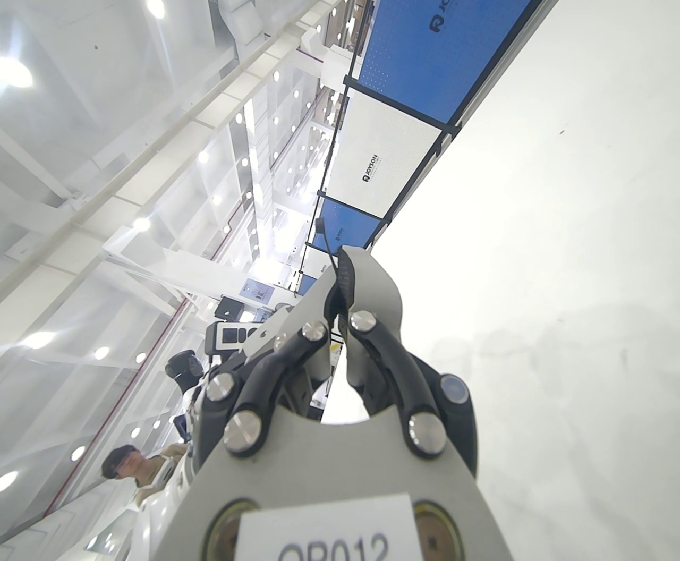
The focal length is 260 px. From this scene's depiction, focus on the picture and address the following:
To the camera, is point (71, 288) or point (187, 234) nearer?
point (71, 288)

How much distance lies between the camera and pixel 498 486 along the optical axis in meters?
0.136

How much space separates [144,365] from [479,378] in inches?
415.74

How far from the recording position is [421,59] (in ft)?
6.073

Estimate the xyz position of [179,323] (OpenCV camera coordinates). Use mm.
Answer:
(-5716, 1938, 8128)

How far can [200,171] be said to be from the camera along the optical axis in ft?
22.462

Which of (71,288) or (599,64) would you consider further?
(71,288)

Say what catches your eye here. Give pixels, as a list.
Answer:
- zip tie (321, 226)

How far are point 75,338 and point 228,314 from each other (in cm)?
412.8

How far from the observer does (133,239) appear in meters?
5.358

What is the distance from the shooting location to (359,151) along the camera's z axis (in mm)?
2580

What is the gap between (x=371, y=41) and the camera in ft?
6.038

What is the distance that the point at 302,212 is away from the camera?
28.388ft

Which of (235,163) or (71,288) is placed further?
(235,163)

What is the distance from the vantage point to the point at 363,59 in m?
1.935

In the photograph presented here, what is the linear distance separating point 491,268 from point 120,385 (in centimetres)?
1096.8

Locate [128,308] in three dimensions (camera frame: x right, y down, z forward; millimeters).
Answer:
(-6332, 1205, 6847)

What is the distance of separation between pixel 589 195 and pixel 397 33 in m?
2.349
